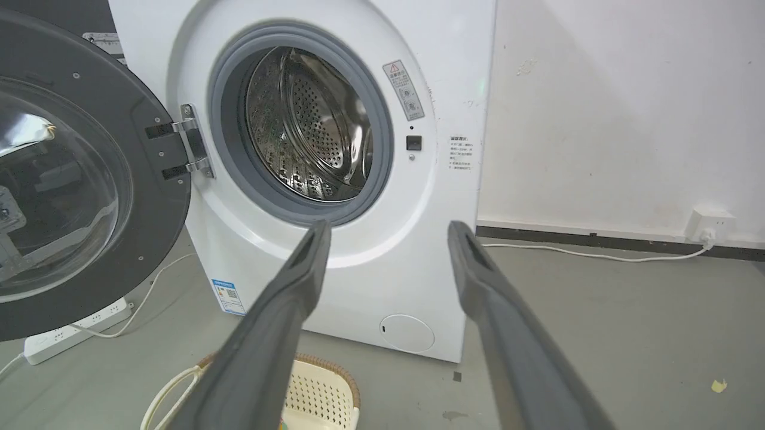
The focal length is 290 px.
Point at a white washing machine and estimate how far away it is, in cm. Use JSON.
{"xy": [323, 94], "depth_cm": 80.7}
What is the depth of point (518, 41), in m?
0.75
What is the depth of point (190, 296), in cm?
87.0
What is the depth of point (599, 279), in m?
0.81
